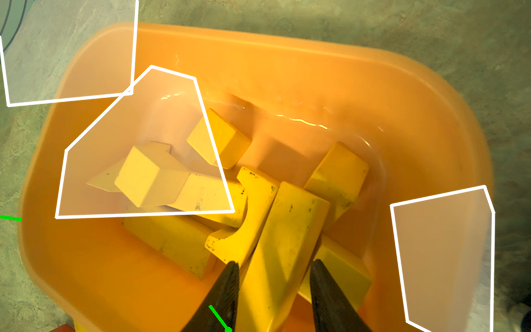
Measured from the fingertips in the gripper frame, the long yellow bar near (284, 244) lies 0.8 cm right, 0.3 cm up and 1.3 cm forward.
